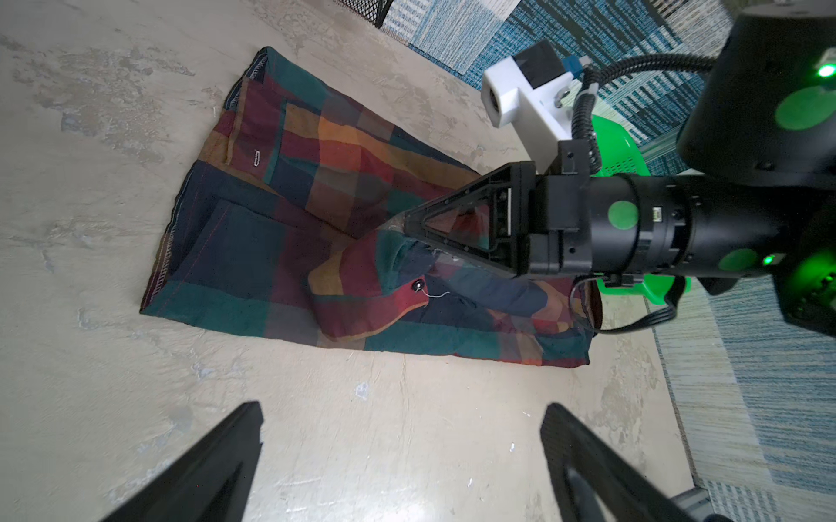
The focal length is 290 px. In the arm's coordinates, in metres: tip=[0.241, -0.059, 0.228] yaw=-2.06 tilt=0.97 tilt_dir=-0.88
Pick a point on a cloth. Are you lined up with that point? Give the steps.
Cloth: at (288, 258)
Going straight down, the gripper lands at: (281, 399)
Offset right in the image ≈ -0.014 m, ignoring height (the point only appears right of the landing spot because of the viewpoint)
Offset up in the image ≈ 0.126 m
Image right, in the arm's axes = (cos(yaw), sin(yaw)) = (cos(-2.06), sin(-2.06)) = (-0.470, -0.883)
Image up, in the arm's axes = (-sin(yaw), cos(yaw)) = (0.883, -0.470)
Move = offset right × image right + offset up × image up = -0.014 × (-0.470, -0.883) + 0.126 × (0.883, -0.470) = (0.118, -0.047) m
Goal = tip + move = (0.241, -0.059) + (0.118, -0.047) = (0.359, -0.106) m
Distance to move = √(0.118² + (-0.047)²) = 0.127 m
Lined up (within 0.02 m)? 0.127 ≥ 0.02, so no
